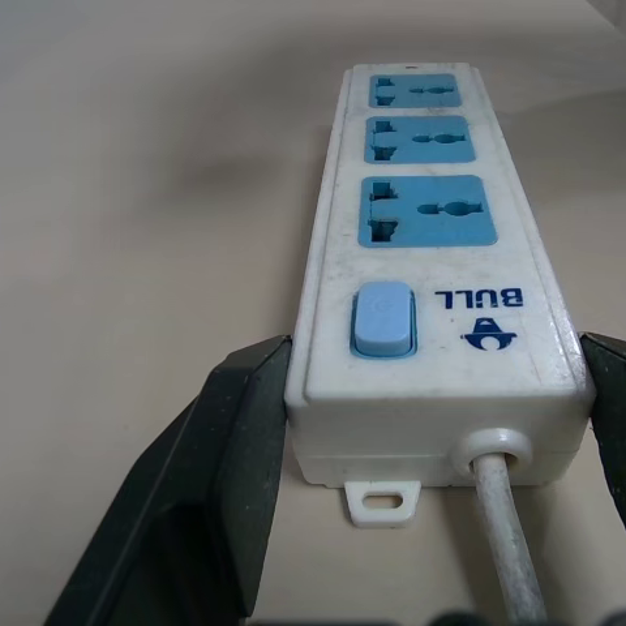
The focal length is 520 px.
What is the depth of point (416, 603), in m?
0.097
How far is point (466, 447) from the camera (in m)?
0.097
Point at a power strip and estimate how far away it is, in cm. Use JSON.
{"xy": [438, 359], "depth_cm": 9.6}
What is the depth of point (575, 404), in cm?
9.1
